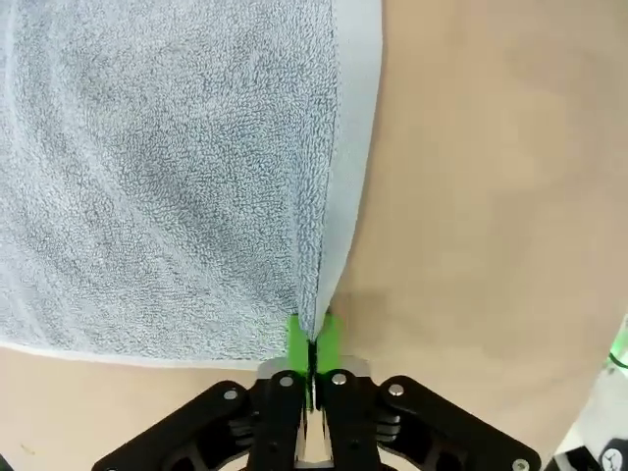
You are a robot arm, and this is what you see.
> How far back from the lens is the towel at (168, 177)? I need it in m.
Around 0.133 m.
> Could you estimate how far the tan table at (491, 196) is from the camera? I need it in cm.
About 13.3 cm.
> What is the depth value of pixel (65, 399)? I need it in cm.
The depth is 18.9 cm.
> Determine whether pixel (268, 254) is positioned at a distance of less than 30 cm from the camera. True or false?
True.
